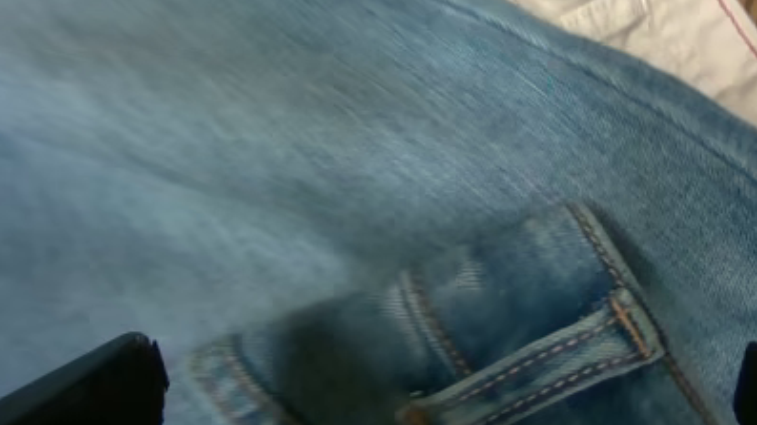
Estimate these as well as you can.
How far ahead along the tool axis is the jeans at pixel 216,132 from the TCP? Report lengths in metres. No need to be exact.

~0.07 metres

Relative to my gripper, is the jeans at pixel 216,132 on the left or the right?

left

